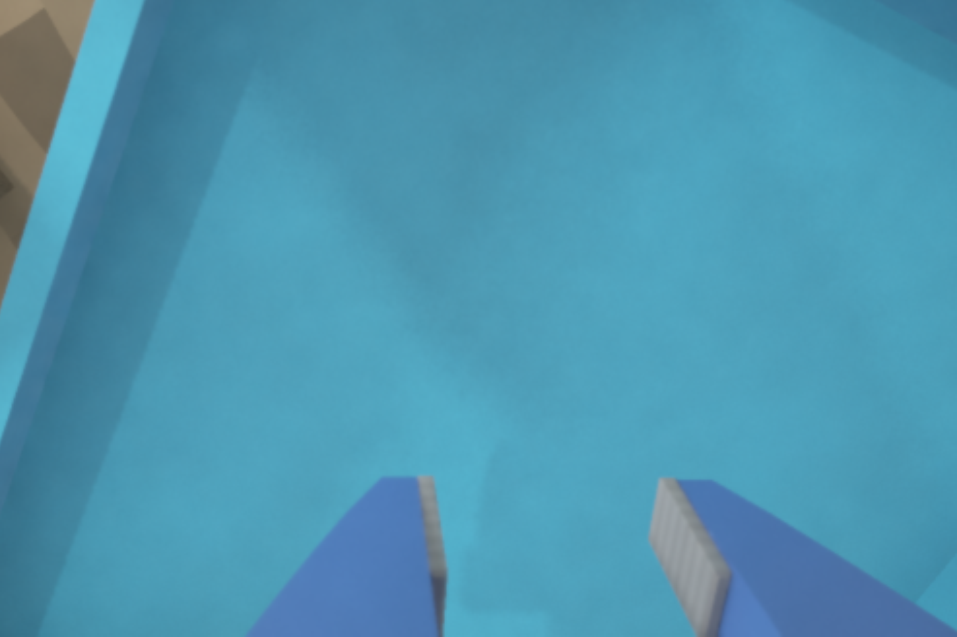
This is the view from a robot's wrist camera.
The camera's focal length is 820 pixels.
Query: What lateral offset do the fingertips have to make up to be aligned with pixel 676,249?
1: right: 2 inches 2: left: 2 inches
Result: 1
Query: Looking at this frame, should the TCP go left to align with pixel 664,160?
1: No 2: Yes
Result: 1
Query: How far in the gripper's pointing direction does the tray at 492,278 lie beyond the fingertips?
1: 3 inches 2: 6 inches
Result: 1
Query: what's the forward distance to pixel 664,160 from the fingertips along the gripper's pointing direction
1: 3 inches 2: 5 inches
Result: 1
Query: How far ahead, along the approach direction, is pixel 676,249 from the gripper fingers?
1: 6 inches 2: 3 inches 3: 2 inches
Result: 2
